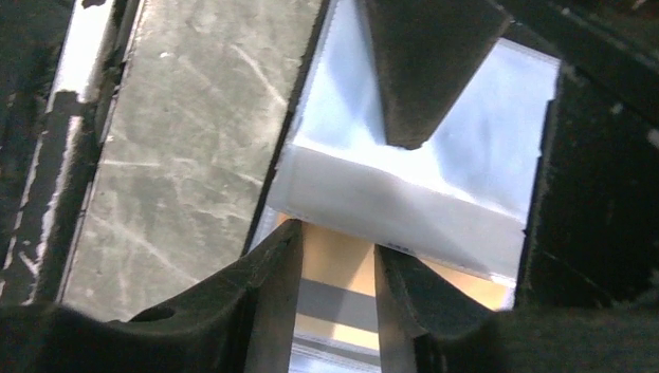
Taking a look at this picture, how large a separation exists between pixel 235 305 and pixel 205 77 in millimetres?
96

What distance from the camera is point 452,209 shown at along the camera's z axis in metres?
0.170

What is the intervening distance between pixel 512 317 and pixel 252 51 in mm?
139

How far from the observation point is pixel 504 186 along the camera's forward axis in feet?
0.552

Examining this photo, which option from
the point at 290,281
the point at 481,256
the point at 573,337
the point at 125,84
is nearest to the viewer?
the point at 573,337

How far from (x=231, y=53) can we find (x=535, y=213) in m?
0.122

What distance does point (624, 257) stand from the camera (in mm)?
43

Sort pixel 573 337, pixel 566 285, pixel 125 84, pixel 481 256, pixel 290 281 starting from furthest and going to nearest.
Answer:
pixel 481 256 → pixel 125 84 → pixel 290 281 → pixel 566 285 → pixel 573 337

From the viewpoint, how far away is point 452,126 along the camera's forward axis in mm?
163

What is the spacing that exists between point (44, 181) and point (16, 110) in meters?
0.023

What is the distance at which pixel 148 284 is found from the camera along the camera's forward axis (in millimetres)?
164

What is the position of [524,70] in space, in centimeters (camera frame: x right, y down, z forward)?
(7.1, -4.2, 16.1)

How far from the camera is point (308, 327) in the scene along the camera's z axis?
176mm

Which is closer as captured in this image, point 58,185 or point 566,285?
point 566,285

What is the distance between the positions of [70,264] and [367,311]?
0.106 m

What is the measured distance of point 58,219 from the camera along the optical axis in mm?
155

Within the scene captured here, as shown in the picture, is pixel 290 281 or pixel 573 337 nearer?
pixel 573 337

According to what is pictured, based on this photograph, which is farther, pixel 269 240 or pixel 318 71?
pixel 318 71

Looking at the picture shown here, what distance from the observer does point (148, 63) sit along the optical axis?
150 mm

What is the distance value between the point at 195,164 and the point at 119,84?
35 mm

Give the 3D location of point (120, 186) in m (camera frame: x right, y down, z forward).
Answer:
(-0.070, 0.000, 0.156)

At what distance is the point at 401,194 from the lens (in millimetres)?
169

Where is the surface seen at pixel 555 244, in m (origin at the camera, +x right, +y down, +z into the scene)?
(0.028, 0.007, 0.056)
